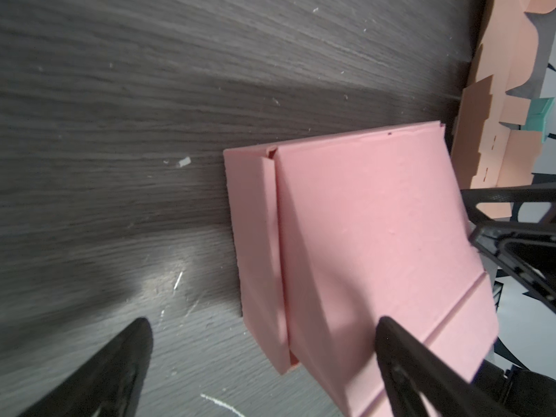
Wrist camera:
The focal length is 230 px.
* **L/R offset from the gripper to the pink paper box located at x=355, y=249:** right 4.1 cm
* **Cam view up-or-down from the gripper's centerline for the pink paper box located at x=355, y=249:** up
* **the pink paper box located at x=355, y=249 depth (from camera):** 9.9 cm
